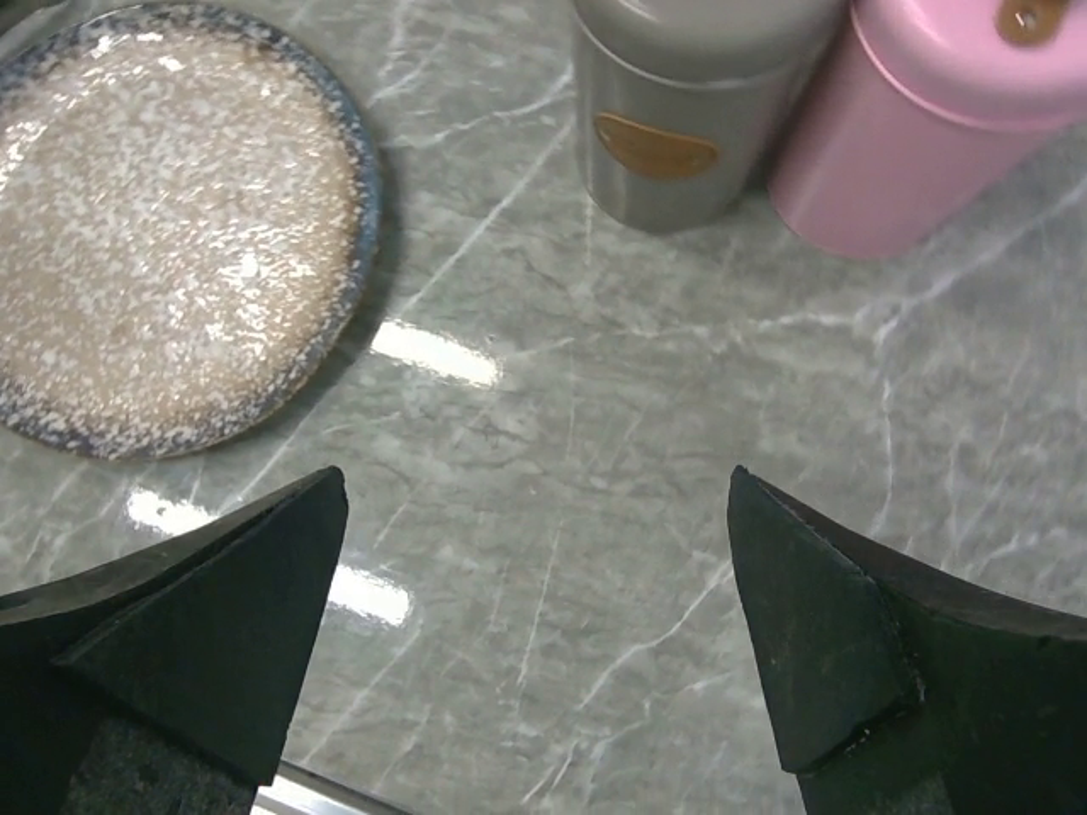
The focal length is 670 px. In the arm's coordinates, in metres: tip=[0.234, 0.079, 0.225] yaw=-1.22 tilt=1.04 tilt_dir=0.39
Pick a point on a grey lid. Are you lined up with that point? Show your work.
Grey lid: at (685, 41)
Where the gripper would land if lowered straight down: (578, 502)
Gap right in the image ≈ 0.045 m
Gap up in the image ≈ 0.155 m
Image right, in the arm's axes = (cos(yaw), sin(yaw)) = (cos(-1.22), sin(-1.22)) = (0.344, -0.939)
Image up, in the arm's axes = (-sin(yaw), cos(yaw)) = (0.939, 0.344)
Move = gap right * image right + gap up * image up = 0.045 * (0.344, -0.939) + 0.155 * (0.939, 0.344) = (0.161, 0.011) m
New position = tip + move = (0.234, 0.079) + (0.161, 0.011) = (0.395, 0.090) m
Distance to move = sqrt(0.161^2 + 0.011^2) = 0.161 m
Lined up (within 0.02 m)? 0.161 >= 0.02, so no
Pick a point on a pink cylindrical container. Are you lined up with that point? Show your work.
Pink cylindrical container: at (926, 106)
Where the gripper would land if lowered straight down: (578, 502)
Gap right in the image ≈ 0.133 m
Gap up in the image ≈ 0.141 m
Image right, in the arm's axes = (cos(yaw), sin(yaw)) = (cos(-1.22), sin(-1.22)) = (0.344, -0.939)
Image up, in the arm's axes = (-sin(yaw), cos(yaw)) = (0.939, 0.344)
Move = gap right * image right + gap up * image up = 0.133 * (0.344, -0.939) + 0.141 * (0.939, 0.344) = (0.178, -0.076) m
New position = tip + move = (0.234, 0.079) + (0.178, -0.076) = (0.412, 0.003) m
Distance to move = sqrt(0.178^2 + (-0.076)^2) = 0.194 m
Lined up (within 0.02 m)? 0.194 >= 0.02, so no
